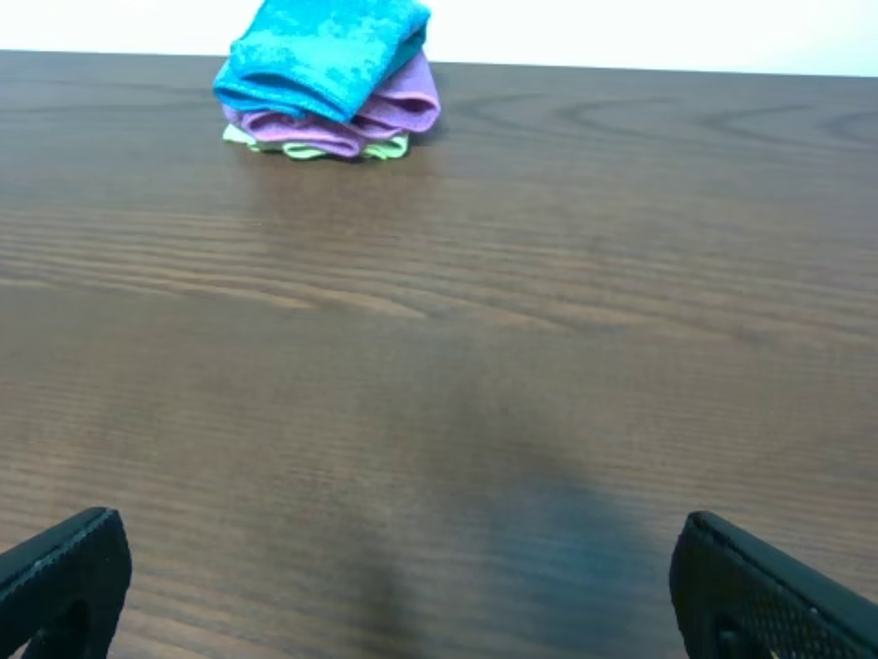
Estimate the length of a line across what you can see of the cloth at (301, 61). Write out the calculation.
True size ~ 12.5 cm
Opposite edges: (227, 61), (406, 61)
Size in the image = 406 - 227 = 179 px
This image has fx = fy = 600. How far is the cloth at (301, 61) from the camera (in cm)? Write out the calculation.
Distance = focal length * true size / size in the image = 600 * 12.5 / 179 = 41.9 cm
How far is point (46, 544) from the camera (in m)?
0.077
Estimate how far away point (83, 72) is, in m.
0.571
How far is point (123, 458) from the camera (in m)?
0.263
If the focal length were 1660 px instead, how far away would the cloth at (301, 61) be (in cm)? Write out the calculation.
Distance = focal length * true size / size in the image = 1660 * 12.5 / 179 = 115.9 cm
